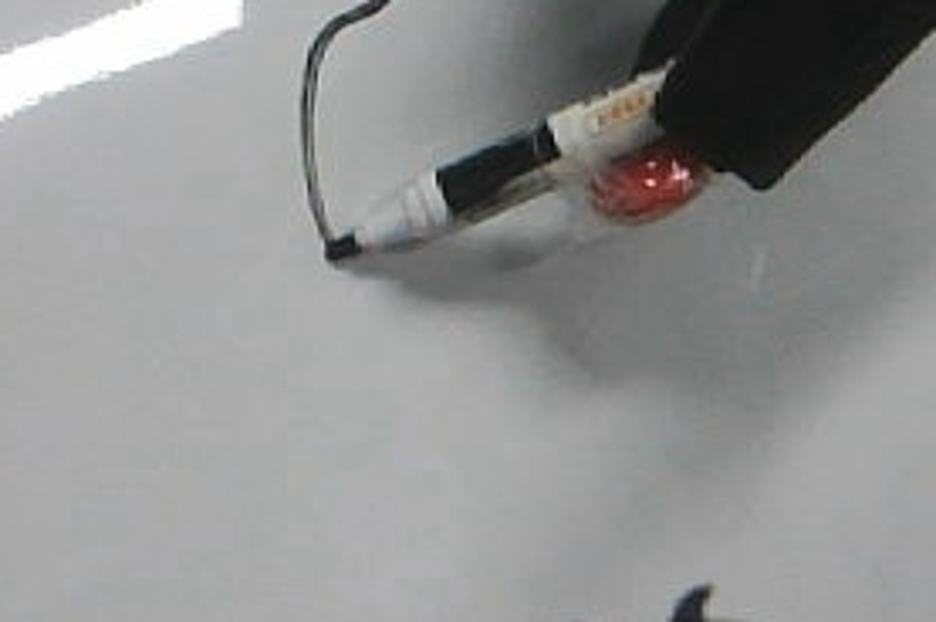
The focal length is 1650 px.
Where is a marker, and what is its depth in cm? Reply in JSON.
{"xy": [603, 130], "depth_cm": 36.0}
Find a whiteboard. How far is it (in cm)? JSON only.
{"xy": [76, 562], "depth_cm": 34.7}
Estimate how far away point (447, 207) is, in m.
0.367
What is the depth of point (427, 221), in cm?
36.8
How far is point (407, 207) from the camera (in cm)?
36.9
